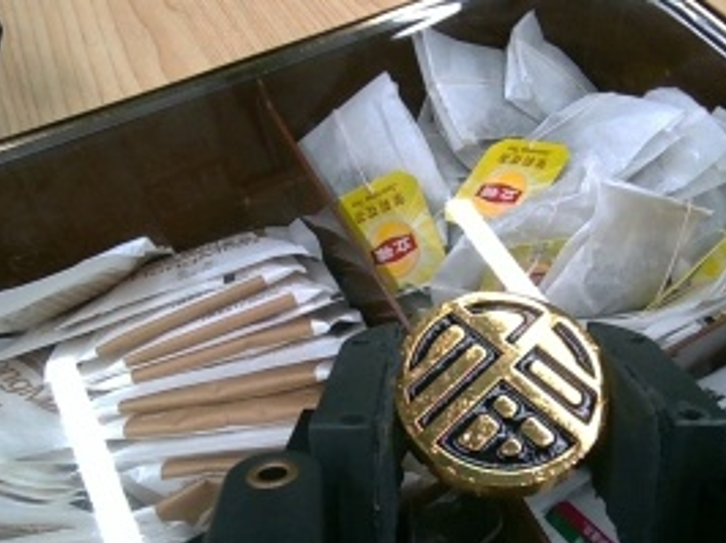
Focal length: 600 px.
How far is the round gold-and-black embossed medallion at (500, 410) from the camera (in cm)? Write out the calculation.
Physical size ≈ 3.1 cm
Edge pixels: (500, 293), (500, 492)
Size in the image = 492 - 293 = 199 px
Distance = focal length × physical size / size in the image = 600 × 3.1 / 199 = 9.3 cm
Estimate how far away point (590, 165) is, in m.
0.145
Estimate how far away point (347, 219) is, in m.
0.156
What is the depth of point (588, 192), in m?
0.144
